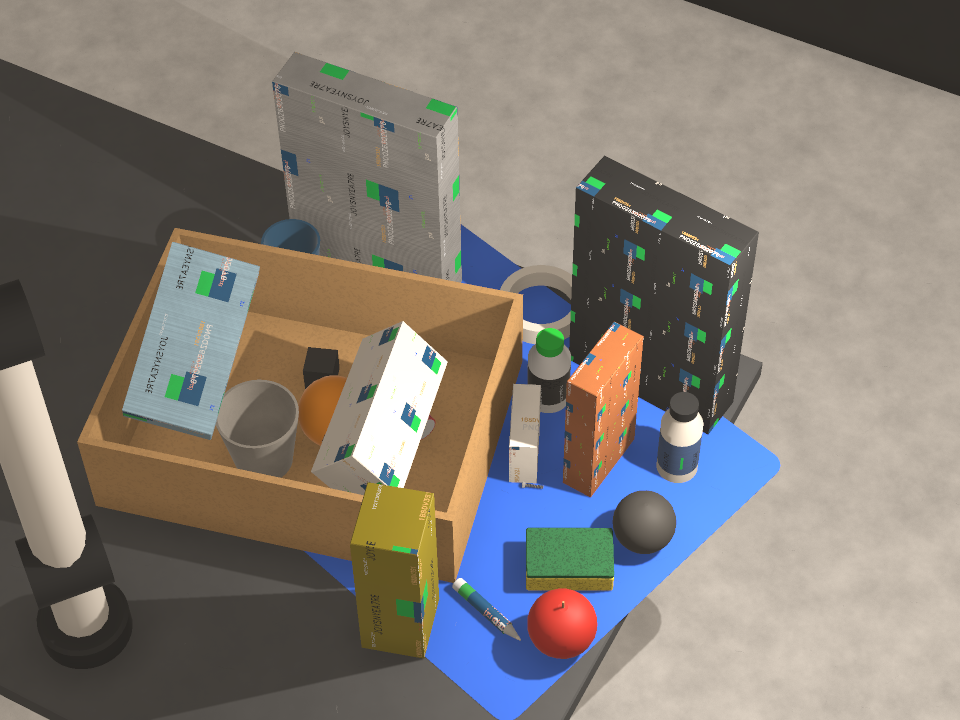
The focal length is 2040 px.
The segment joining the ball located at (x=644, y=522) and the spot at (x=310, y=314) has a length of 0.5 metres.
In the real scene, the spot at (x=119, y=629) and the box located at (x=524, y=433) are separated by 0.5 metres, point to point.
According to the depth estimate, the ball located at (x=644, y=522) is 2.1 metres from the camera.
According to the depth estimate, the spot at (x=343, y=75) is 2.2 metres from the camera.
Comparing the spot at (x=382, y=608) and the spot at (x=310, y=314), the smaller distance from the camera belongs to the spot at (x=382, y=608).
